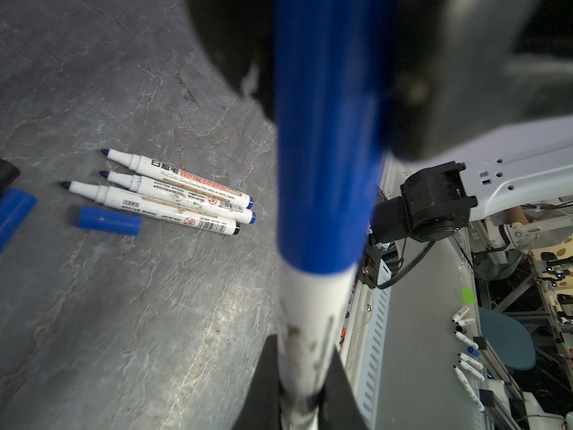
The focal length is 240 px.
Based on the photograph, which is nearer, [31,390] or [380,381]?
[31,390]

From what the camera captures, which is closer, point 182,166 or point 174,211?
point 174,211

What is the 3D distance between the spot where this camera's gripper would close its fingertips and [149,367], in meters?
0.125

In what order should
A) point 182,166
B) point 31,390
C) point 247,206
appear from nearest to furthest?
point 31,390
point 182,166
point 247,206

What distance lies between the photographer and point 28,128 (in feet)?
0.522

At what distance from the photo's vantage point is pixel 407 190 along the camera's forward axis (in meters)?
0.338

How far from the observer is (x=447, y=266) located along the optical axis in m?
0.616

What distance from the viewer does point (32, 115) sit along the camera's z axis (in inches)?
6.39

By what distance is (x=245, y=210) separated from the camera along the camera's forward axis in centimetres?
23.7

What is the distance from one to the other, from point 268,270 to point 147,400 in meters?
0.129

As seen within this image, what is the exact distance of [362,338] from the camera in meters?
0.320

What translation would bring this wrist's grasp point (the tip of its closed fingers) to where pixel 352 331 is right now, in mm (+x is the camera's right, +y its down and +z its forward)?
(83, 91, 217)

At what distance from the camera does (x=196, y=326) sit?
192 mm

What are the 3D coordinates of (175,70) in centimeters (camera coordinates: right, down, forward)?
(-11.1, -13.6, 24.5)

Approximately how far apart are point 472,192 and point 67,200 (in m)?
0.389

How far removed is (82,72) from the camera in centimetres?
18.9

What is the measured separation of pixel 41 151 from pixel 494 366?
898mm

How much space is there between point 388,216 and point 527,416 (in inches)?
28.73

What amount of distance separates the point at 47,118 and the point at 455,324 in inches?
28.40

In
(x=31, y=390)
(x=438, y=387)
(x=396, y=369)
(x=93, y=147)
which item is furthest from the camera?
(x=438, y=387)

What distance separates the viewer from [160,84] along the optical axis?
229 millimetres

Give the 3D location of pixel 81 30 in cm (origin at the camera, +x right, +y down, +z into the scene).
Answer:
(-16.4, -13.8, 19.6)

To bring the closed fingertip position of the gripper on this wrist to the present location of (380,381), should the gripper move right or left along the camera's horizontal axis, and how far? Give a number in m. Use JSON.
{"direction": "right", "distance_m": 0.121}

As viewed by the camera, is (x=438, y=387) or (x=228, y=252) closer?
(x=228, y=252)

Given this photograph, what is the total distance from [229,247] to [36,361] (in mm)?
132

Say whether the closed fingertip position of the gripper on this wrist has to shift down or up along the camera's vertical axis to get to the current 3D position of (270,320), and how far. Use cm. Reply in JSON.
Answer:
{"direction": "down", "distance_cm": 4.6}

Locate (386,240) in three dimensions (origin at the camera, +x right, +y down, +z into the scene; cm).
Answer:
(15.8, 3.7, 37.8)
